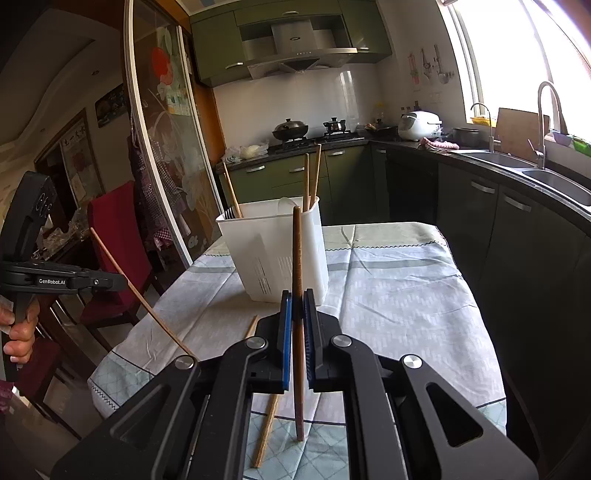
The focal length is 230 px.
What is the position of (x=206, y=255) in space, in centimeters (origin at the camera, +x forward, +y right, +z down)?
(58.2, -23.5, 3.0)

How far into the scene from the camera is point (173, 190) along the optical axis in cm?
104.1

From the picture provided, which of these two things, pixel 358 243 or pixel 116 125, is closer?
pixel 358 243

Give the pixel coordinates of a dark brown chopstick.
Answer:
[297,259]

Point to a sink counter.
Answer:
[517,170]

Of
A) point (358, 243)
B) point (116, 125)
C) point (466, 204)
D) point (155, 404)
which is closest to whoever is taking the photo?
point (155, 404)

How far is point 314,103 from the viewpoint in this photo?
1.97 meters

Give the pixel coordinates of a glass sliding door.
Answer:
(163, 148)

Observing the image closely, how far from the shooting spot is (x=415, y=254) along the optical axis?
1.327 ft

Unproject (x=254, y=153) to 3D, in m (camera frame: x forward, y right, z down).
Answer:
(1.873, -0.345, -0.796)

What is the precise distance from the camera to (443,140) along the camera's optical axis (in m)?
1.14

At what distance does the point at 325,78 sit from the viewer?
6.056 feet

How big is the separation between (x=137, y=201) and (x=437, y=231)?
1.51m

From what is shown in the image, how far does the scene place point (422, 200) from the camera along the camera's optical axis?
114.5cm

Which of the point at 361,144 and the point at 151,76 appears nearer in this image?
the point at 151,76

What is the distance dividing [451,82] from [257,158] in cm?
166.6

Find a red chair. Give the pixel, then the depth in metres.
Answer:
(118, 236), 0.904 metres

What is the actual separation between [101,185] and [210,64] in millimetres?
2086

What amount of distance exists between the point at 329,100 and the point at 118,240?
2177mm

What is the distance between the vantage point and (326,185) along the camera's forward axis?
1839mm

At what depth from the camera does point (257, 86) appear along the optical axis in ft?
6.07
